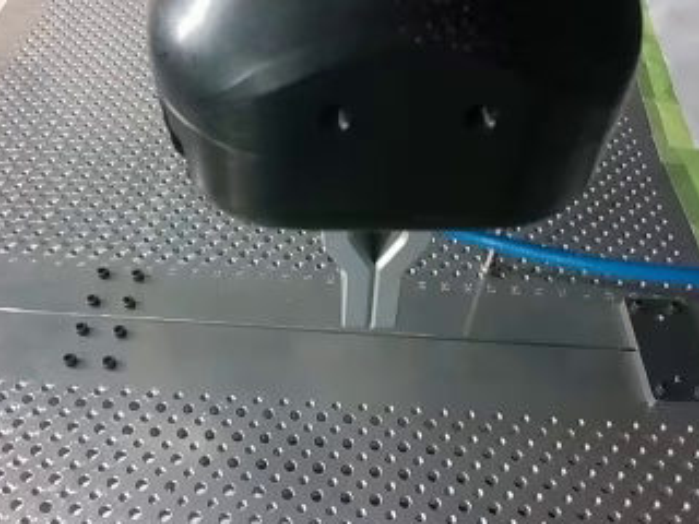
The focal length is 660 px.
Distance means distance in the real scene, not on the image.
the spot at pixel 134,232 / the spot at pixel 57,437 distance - 206 mm
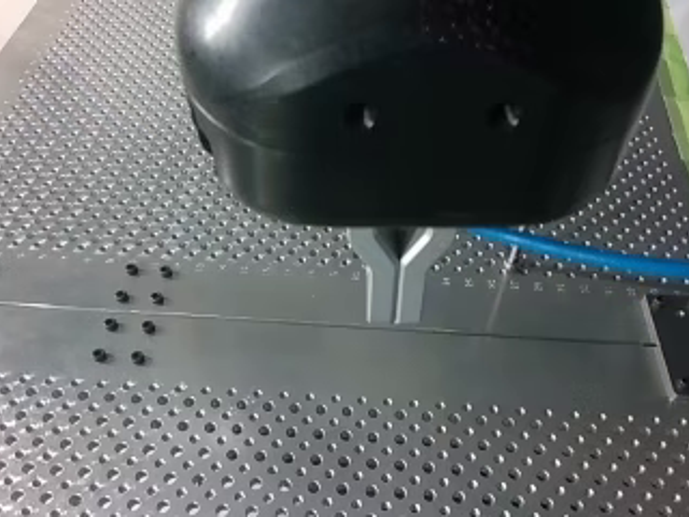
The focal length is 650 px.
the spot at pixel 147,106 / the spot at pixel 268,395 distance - 400 mm
